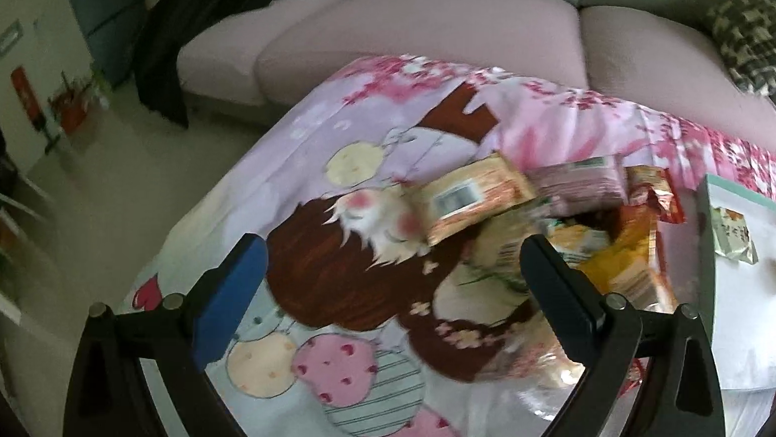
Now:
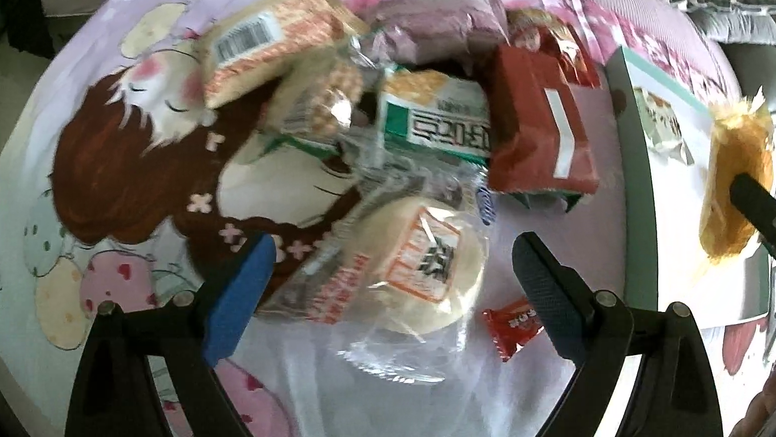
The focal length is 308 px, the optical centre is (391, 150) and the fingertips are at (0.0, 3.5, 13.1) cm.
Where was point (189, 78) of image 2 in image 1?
[403, 216]
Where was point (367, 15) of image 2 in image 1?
[532, 177]
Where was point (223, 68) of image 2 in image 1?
[443, 219]
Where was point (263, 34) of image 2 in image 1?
[470, 196]
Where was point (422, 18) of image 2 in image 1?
[572, 186]
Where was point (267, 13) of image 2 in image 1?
[471, 179]
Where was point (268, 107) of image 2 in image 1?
[474, 249]
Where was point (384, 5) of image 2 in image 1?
[545, 172]
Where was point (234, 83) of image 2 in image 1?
[449, 229]
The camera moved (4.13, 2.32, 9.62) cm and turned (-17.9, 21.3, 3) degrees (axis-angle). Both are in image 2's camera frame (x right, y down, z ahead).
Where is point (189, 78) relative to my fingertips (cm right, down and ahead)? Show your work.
In image 1: (403, 216)
Lens distortion: too large to triangulate
Estimated depth ≈ 16.5 cm
Right of the camera ≈ -13.2 cm
Down from the camera ≈ -4.7 cm
From the fingertips = (right, down, depth) - fingertips = (-13.2, -4.7, 16.5) - (0.0, 3.5, 13.1) = (-13.2, -8.2, 3.4) cm
If I closed now, would that point be between the fingertips? no
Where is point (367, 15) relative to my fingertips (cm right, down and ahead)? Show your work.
In image 1: (532, 177)
Lens distortion: too large to triangulate
Estimated depth ≈ 17.9 cm
Right of the camera ≈ -1.5 cm
Down from the camera ≈ -8.4 cm
From the fingertips = (right, down, depth) - fingertips = (-1.5, -8.4, 17.9) - (0.0, 3.5, 13.1) = (-1.5, -11.9, 4.8) cm
If I closed now, would that point be between the fingertips? no
